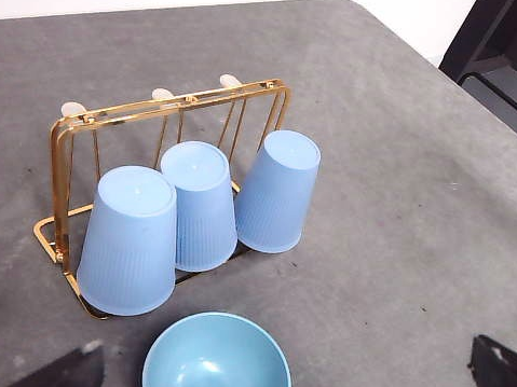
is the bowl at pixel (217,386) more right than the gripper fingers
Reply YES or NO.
NO.
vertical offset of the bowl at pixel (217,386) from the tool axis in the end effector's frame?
20.9 centimetres down.
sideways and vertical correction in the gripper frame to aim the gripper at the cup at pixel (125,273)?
12.9 centimetres to the left; 9.2 centimetres down.
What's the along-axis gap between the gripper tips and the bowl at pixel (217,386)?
25.8 centimetres.
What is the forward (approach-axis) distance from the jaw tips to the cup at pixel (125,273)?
24.6 centimetres.
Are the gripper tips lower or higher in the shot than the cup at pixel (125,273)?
Lower.
